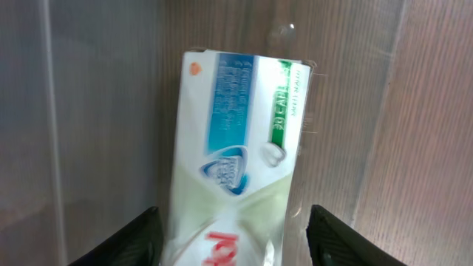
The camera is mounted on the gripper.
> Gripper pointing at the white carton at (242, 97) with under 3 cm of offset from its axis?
no
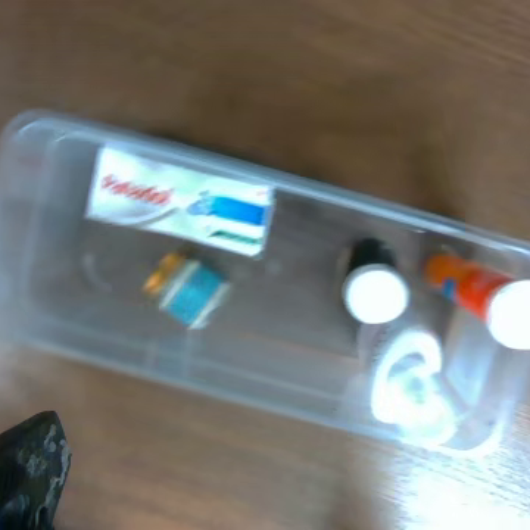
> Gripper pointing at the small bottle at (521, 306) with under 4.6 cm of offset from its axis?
no
